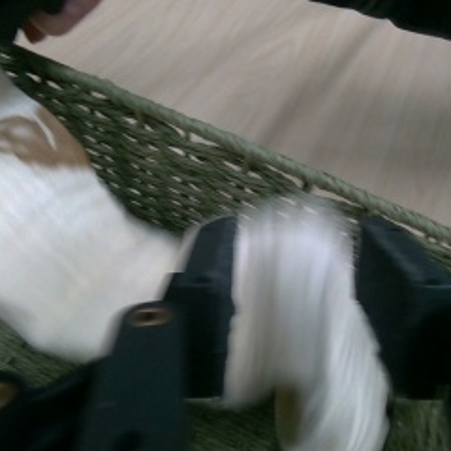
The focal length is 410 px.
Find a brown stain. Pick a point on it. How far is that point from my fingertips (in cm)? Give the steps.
Where the fingertips would meet: at (296, 252), depth ≈ 11.4 cm
Brown stain: at (15, 134), depth ≈ 16.2 cm
Ahead = object depth - fingertip depth = 16.2 - 11.4 = 4.8 cm
Right of the fingertips ≈ -10.8 cm
Down from the fingertips ≈ -4.4 cm
Distance = sqrt(ahead^2 + right^2 + down^2) = sqrt(4.8^2 + (-10.8)^2 + (-4.4)^2) = 12.6 cm
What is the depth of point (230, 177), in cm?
18.2
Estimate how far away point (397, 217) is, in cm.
16.0
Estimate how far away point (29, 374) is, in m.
0.215
